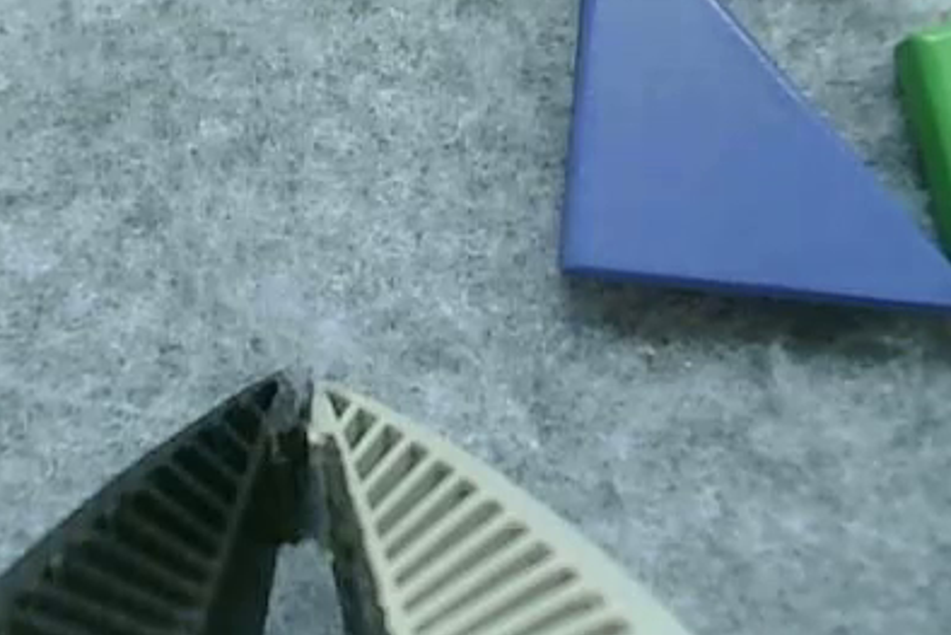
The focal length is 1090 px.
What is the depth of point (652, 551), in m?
0.129
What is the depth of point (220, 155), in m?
0.136
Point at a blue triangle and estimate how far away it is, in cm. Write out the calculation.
Position in the image: (713, 184)
Opposite edges: (584, 274), (794, 89)
Size in the image = sqrt((794 - 584)^2 + (274 - 89)^2) = 280 px
Real size: about 3.1 cm
Depth = focal length * real size / size in the image = 1090 * 3.1 / 280 = 12.1 cm
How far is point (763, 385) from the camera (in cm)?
13.0
